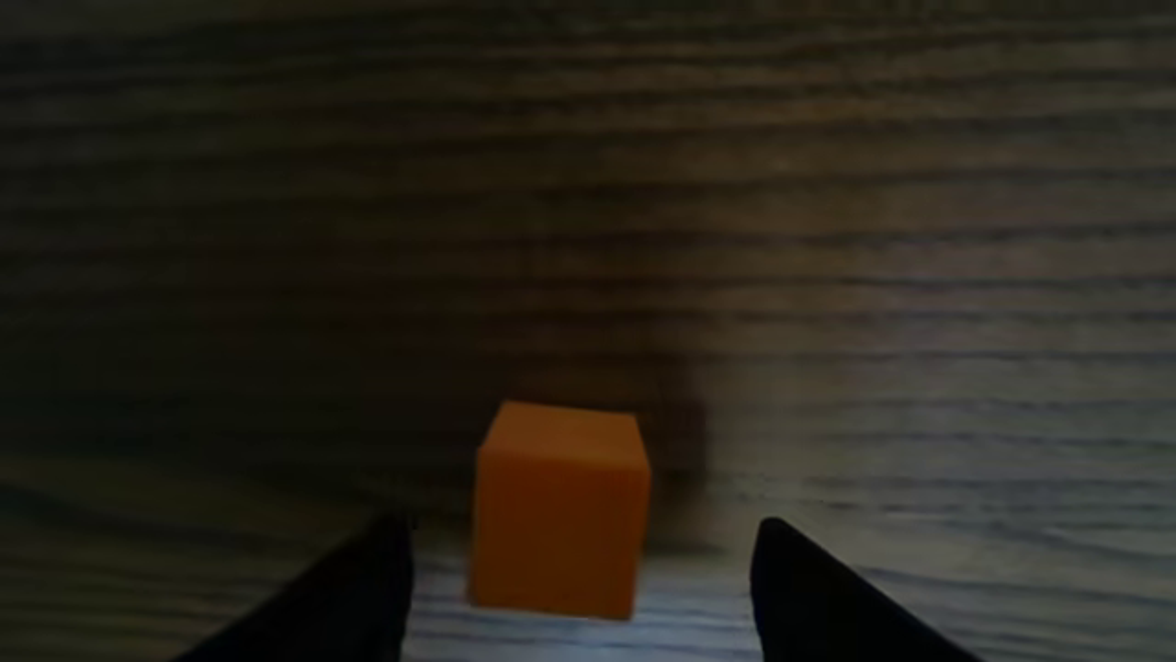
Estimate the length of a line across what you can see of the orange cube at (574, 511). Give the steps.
True size ≈ 2.5 cm
Opposite edges: (477, 501), (645, 519)
Apparent size = sqrt((645 - 477)^2 + (519 - 501)^2) = 169 px
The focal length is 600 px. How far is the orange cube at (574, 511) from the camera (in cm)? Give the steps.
Depth = focal length * true size / apparent size = 600 * 2.5 / 169 = 8.9 cm
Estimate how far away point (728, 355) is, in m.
0.114
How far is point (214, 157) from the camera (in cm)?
10.7
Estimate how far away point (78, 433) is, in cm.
11.4
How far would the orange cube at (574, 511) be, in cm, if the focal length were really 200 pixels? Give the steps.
Depth = focal length * true size / apparent size = 200 * 2.5 / 169 = 3.0 cm
